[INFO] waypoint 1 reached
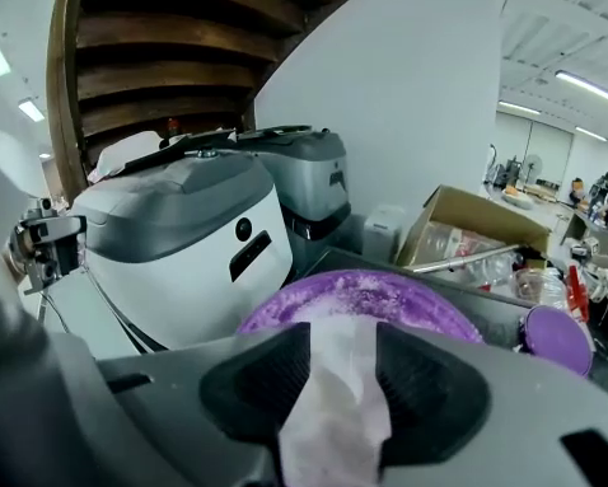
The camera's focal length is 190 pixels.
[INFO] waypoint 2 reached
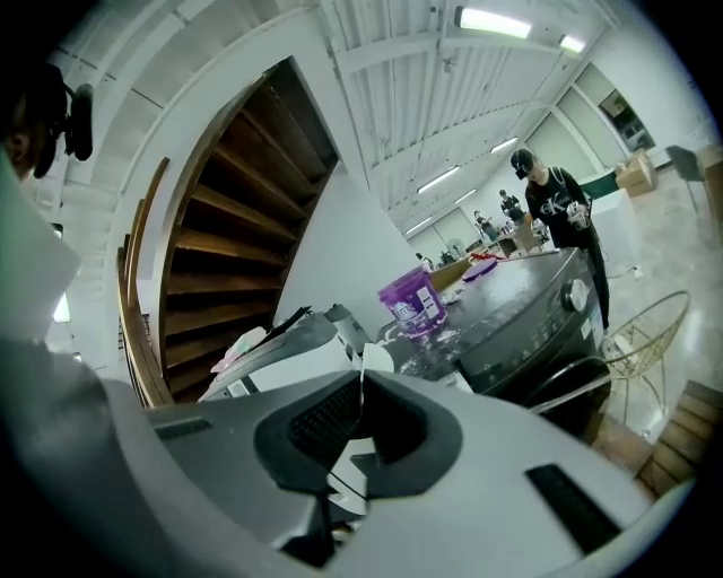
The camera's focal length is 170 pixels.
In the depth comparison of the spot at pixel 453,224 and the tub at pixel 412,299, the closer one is the tub at pixel 412,299.
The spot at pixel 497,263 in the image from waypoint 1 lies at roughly 49cm from the camera.
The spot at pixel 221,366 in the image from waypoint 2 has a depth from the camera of 58cm.
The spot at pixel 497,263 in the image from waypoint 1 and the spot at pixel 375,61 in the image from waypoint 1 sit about 120cm from each other.
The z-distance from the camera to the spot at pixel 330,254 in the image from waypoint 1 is 44cm.
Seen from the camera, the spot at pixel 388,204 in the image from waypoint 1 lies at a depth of 122cm.
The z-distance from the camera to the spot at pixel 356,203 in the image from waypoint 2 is 173cm.
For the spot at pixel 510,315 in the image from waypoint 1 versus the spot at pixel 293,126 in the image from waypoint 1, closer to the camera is the spot at pixel 510,315 in the image from waypoint 1.
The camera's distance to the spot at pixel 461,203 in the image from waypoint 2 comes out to 398cm.
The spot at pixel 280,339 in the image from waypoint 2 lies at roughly 53cm from the camera.
